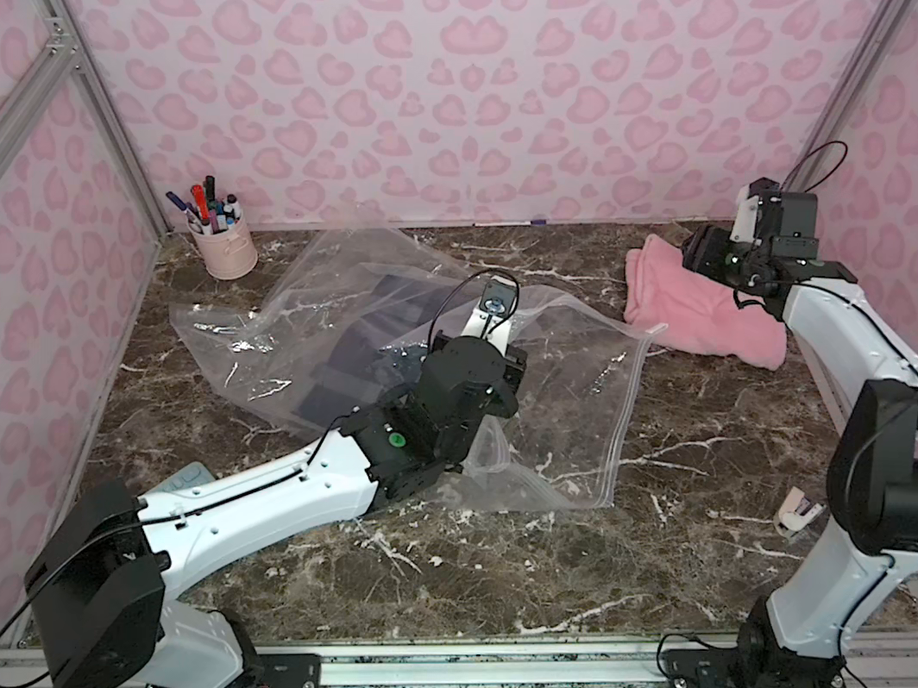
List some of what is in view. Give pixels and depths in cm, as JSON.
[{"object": "pink pen holder cup", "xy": [233, 252], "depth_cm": 110.4}]
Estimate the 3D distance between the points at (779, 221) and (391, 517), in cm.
61.7
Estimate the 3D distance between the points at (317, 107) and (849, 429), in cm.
87.3
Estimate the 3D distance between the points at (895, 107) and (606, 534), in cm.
76.2
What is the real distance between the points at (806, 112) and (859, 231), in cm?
21.7
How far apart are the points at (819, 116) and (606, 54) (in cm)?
39.8
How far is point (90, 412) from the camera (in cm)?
104.2
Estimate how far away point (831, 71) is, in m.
1.03
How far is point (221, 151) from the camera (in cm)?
114.3
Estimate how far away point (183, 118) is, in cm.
109.3
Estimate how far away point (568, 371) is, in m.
1.04
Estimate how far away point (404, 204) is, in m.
1.24
